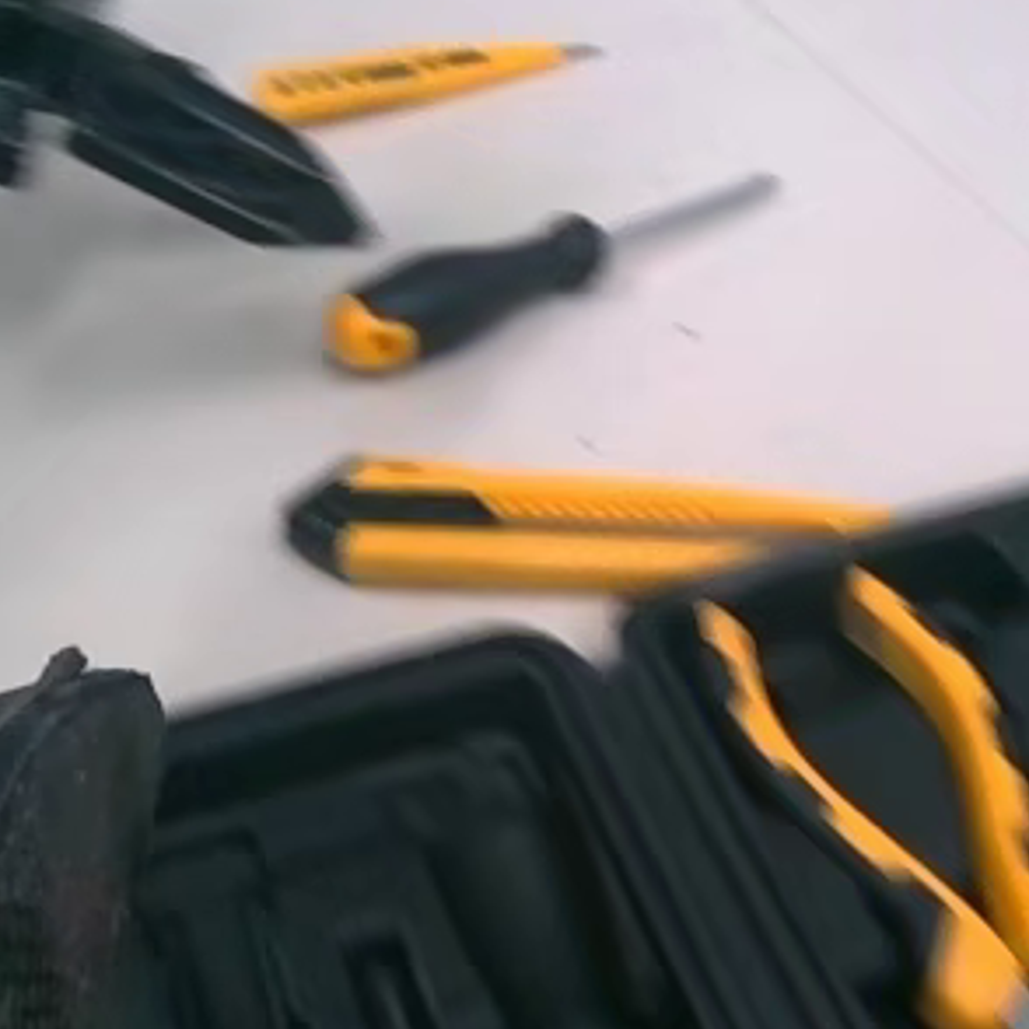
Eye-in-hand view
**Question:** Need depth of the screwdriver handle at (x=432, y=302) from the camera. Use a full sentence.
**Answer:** Seen from the camera, the screwdriver handle at (x=432, y=302) lies at a depth of 34.6 cm.

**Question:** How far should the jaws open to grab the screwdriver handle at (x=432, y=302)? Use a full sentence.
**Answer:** A grasp on the screwdriver handle at (x=432, y=302) requires a jaw opening of about 2.2 cm.

